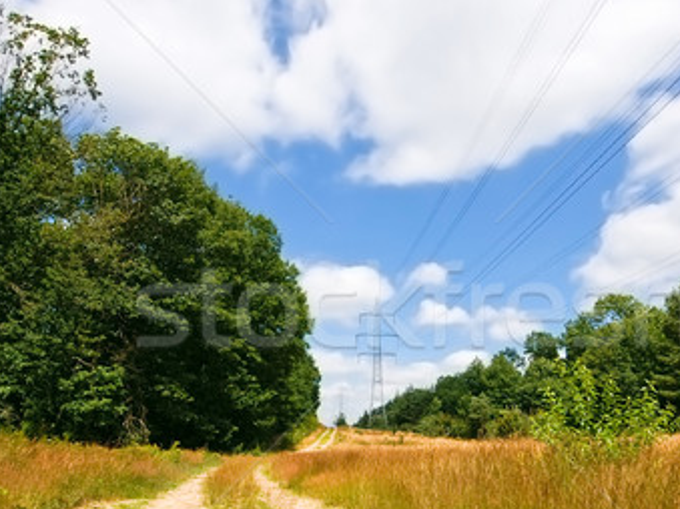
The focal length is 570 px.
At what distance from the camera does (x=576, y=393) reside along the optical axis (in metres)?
7.11

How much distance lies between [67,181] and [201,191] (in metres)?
8.08

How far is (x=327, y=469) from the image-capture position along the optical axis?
16169mm

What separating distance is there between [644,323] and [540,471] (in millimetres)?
68361

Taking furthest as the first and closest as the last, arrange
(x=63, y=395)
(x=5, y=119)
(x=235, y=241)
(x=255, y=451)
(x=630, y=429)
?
(x=255, y=451), (x=235, y=241), (x=63, y=395), (x=5, y=119), (x=630, y=429)

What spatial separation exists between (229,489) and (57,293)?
51.5ft

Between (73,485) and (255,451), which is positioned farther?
(255,451)

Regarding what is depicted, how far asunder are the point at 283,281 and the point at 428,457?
1241 inches

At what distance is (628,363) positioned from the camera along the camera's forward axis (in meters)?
61.7

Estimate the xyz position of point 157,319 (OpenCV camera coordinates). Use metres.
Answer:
(-9.04, 3.44, 30.02)

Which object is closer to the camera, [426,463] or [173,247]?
[426,463]

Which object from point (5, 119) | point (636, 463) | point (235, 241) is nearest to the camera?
point (636, 463)

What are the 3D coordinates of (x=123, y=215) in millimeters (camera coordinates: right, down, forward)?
(-10601, -1770, 30432)

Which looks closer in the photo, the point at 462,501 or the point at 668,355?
the point at 462,501

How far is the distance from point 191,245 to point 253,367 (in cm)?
1023

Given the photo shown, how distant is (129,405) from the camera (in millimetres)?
29787

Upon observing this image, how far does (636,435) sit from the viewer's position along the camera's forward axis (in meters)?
6.45

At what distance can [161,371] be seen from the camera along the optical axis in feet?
106

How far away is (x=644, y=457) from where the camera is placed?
18.2 feet

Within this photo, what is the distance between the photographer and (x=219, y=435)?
3625 cm

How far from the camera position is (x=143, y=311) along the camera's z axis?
96.5ft

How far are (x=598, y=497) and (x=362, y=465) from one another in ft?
32.1

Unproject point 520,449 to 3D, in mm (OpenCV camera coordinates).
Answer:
(2607, 2832, 7732)
